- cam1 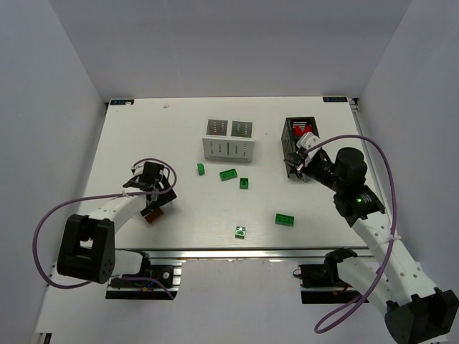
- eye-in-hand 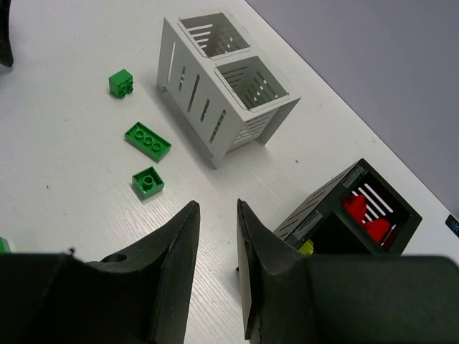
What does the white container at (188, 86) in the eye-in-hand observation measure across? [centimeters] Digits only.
15.3
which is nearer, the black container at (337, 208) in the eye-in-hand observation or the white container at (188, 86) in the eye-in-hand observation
black container
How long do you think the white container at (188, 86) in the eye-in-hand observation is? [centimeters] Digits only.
22.9
